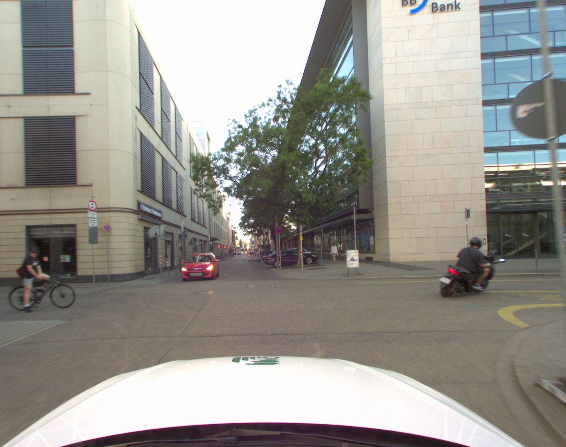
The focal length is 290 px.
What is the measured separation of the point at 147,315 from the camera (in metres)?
6.47

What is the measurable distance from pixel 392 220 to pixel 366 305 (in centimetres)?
1582

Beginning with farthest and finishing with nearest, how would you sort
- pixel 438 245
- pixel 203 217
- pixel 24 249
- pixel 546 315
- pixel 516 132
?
pixel 203 217 > pixel 438 245 > pixel 24 249 > pixel 546 315 > pixel 516 132

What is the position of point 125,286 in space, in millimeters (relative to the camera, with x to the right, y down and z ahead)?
(-7606, 2996, 13091)

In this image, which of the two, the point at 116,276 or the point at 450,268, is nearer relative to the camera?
the point at 450,268

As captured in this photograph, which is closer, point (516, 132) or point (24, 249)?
point (516, 132)

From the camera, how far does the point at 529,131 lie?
338 cm

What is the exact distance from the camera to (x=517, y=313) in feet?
21.6

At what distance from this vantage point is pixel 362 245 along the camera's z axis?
26.2 m

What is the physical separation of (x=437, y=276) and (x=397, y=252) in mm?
14250

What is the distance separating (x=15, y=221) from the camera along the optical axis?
15.4 m

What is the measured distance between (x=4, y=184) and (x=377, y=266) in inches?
895

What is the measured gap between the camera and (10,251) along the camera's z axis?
598 inches

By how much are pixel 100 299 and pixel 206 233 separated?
40583 mm

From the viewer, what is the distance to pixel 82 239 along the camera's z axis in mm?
15714

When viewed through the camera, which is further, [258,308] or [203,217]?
[203,217]

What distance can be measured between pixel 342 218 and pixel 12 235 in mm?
23843

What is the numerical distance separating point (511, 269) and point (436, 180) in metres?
8.72

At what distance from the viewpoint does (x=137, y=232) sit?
17.5 m

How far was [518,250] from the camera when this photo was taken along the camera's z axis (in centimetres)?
2645

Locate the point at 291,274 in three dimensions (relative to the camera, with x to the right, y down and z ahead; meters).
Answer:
(0.41, 2.98, 17.19)

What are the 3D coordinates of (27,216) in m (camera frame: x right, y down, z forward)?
(-14.94, -0.41, 15.50)

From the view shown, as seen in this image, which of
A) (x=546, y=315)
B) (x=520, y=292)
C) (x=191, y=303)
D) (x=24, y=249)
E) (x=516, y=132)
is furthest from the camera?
(x=24, y=249)
